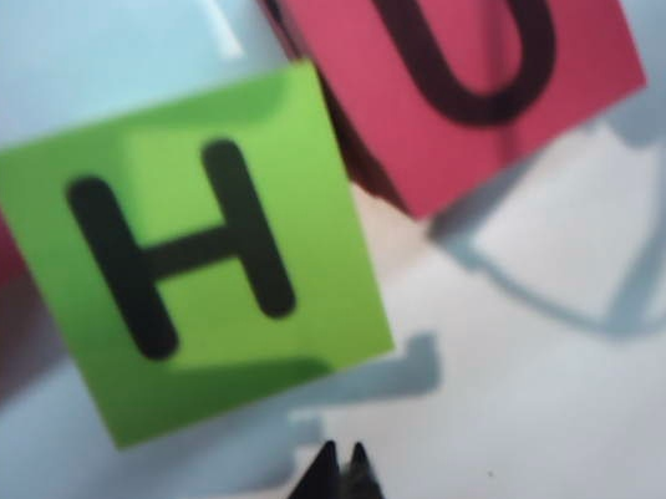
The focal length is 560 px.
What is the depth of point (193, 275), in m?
0.091
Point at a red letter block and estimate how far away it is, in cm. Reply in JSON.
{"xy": [459, 51], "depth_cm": 9.2}
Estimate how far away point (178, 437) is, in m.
0.150
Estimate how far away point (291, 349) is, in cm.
9.8
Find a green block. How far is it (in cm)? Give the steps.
Location: (260, 325)
Endpoints: (49, 303), (353, 207)
Span in pixels = √((353 - 49)² + (303 - 207)²) = 319 px
Actual span ≈ 4.9 cm
Distance = focal length · actual span / span in pixels = 560 · 4.9 / 319 = 8.6 cm
